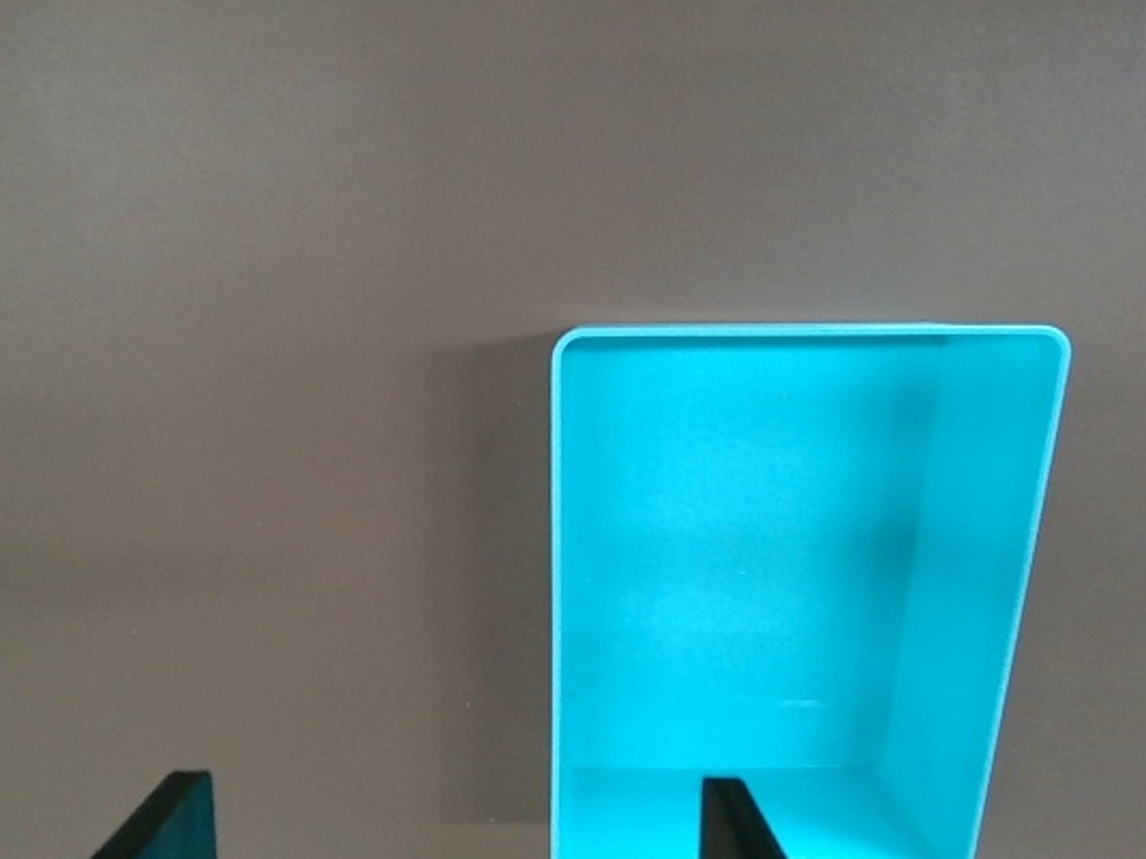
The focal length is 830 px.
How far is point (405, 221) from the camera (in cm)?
46.9
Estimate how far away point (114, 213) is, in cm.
46.9
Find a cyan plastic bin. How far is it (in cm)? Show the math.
Location: (797, 510)
Edges: (553, 606), (1020, 606)
Size in pixels = 1020 − 553 = 467 px
Actual size ≈ 26.1 cm
Distance from the camera = focal length × actual size ÷ size in pixels = 830 × 26.1 ÷ 467 = 46.4 cm
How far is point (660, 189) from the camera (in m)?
0.463
